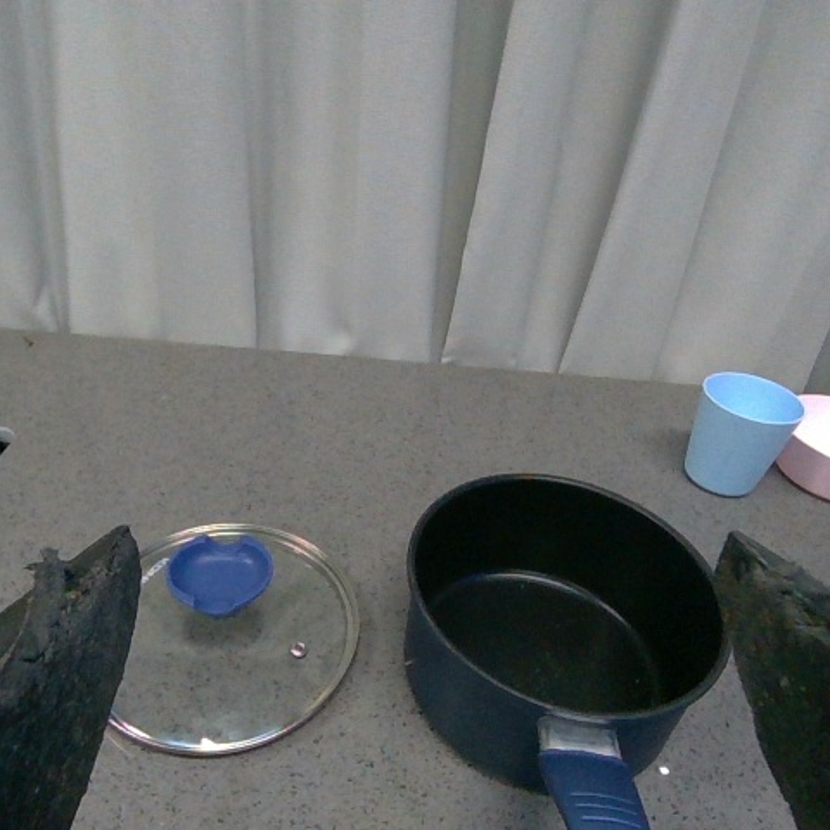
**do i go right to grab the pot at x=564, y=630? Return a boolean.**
True

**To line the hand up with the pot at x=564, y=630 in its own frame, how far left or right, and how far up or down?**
119 millimeters to the right, 261 millimeters down.

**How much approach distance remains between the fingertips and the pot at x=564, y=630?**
Around 231 millimeters.

